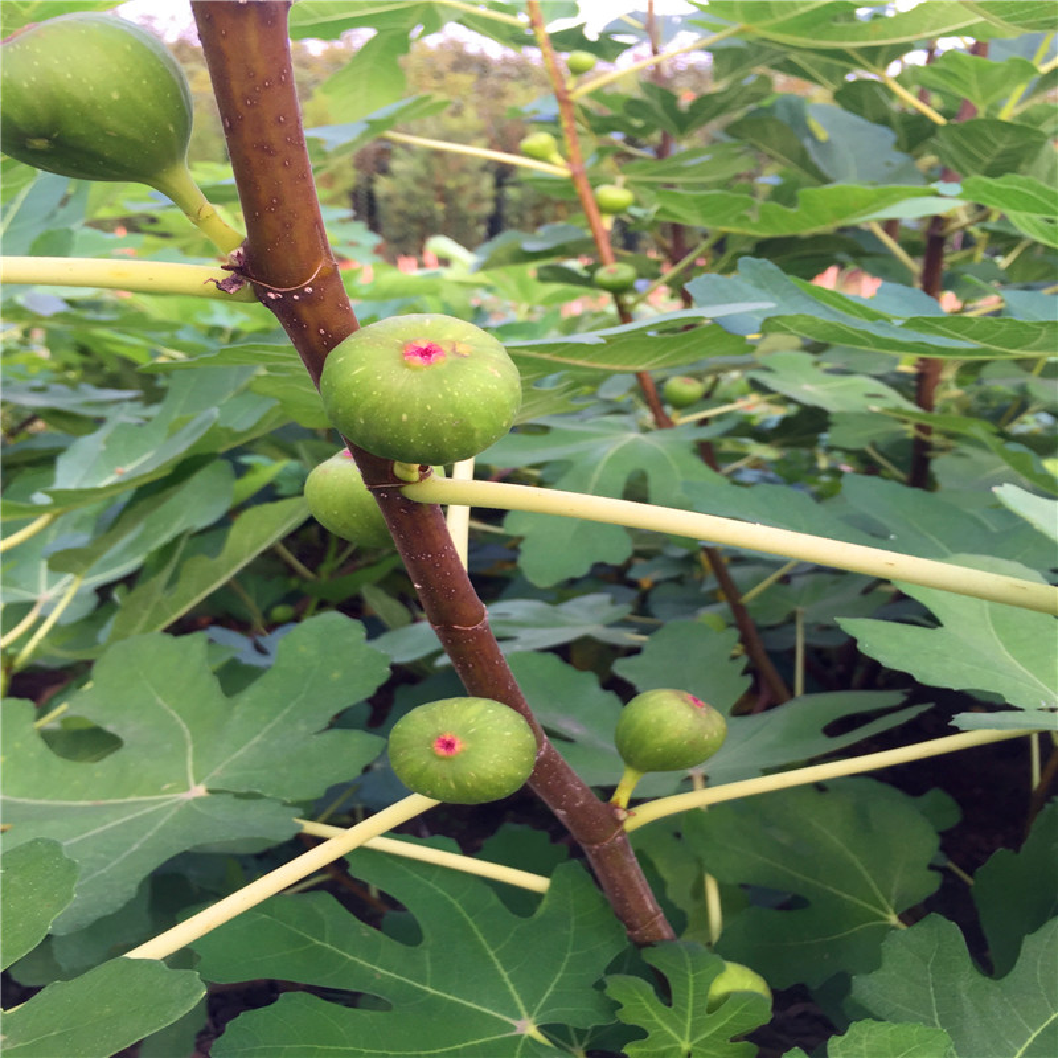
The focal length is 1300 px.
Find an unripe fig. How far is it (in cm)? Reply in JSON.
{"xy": [421, 389], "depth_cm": 30.2}
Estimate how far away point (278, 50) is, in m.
0.29
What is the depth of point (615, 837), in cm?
41.8
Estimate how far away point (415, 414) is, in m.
0.30
